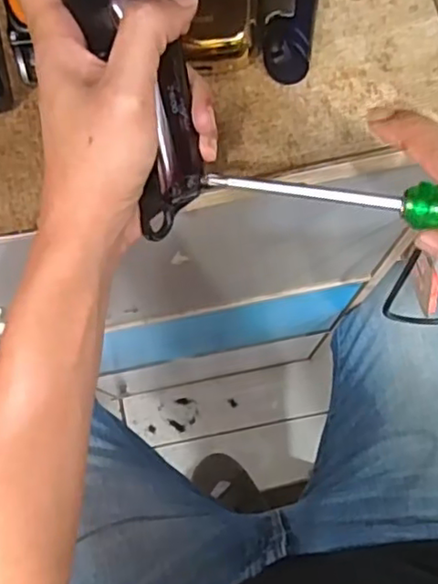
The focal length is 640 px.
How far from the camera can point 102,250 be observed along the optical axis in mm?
308

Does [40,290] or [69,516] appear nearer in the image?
[40,290]

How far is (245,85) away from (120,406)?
35.16 inches

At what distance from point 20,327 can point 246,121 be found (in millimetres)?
175

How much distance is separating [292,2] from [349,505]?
0.444m

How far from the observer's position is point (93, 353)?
0.333 meters

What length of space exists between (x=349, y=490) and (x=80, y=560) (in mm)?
257

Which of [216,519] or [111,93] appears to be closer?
[111,93]

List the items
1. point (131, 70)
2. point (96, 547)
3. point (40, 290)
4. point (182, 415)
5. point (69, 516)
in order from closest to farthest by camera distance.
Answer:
point (131, 70) < point (40, 290) < point (69, 516) < point (96, 547) < point (182, 415)

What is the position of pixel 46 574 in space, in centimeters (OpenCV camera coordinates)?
(-9.3, 15.2, 34.0)

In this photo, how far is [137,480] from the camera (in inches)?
24.96

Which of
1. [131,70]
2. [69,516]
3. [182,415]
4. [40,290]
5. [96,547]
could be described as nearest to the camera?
[131,70]

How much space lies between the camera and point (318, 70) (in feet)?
1.241

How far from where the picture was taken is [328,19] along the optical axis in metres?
0.386

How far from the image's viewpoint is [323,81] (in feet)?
1.237

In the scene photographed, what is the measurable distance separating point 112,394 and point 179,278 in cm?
59.5

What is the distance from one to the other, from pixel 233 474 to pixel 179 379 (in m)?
0.245

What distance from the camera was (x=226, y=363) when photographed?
1210mm

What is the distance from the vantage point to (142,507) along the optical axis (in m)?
0.601

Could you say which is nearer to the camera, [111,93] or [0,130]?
[111,93]

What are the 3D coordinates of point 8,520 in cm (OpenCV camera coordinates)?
(-10.6, 11.5, 31.9)

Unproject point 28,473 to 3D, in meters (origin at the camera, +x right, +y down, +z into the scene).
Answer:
(-0.096, 0.092, 0.320)

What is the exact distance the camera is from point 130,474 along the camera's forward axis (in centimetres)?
63.7
